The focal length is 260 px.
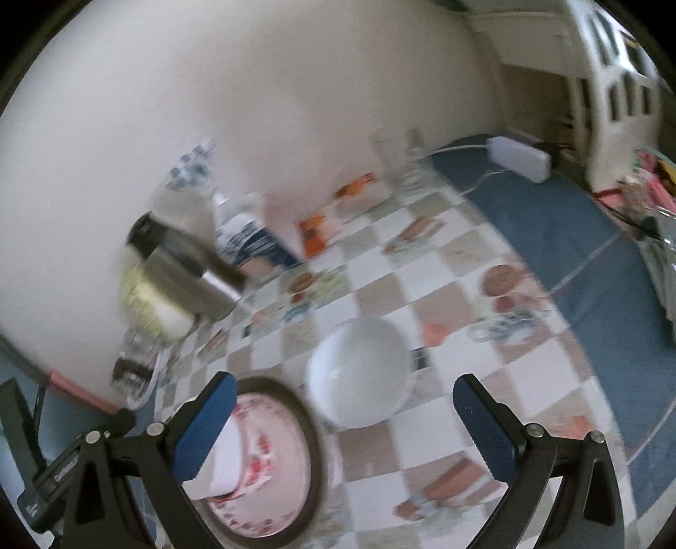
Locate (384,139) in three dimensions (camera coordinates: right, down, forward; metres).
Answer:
(0.071, -0.270, 0.382)

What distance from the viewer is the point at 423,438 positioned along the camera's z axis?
223 mm

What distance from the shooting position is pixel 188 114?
0.322 meters

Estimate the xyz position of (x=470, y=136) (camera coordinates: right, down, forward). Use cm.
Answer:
(28.4, -35.9, 44.3)

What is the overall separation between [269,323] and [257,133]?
0.350 meters

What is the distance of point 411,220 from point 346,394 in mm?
283

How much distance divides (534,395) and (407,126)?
0.497 metres

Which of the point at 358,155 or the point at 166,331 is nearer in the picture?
the point at 358,155

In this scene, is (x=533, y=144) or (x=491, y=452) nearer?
(x=491, y=452)

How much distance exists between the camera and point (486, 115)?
1.314 feet

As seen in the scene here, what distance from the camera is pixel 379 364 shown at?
0.870 ft

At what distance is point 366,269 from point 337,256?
7.1 cm

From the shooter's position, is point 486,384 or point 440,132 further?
point 440,132

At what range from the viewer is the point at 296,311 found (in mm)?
413

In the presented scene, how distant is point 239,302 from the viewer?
1.722 ft

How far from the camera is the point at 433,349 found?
0.271 metres

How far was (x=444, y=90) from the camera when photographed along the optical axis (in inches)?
14.36
